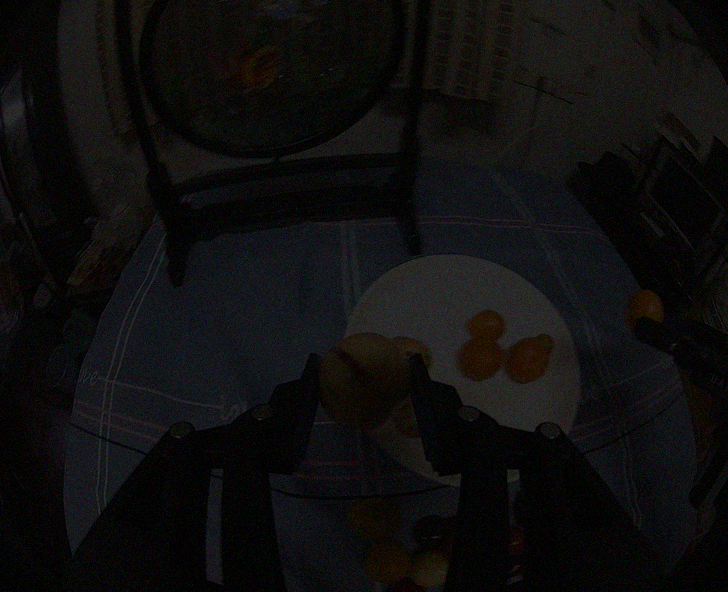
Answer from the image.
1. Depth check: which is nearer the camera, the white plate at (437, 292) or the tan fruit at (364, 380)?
tan fruit
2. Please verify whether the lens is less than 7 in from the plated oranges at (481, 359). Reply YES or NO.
NO
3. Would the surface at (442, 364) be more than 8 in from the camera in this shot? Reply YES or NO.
YES
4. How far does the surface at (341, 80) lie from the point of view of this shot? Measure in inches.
9.8
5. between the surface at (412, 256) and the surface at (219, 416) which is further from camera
surface at (412, 256)
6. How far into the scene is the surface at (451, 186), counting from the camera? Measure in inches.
18.1
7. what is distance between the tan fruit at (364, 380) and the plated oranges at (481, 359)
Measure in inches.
7.1
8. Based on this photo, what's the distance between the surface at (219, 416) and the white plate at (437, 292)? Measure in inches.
10.6
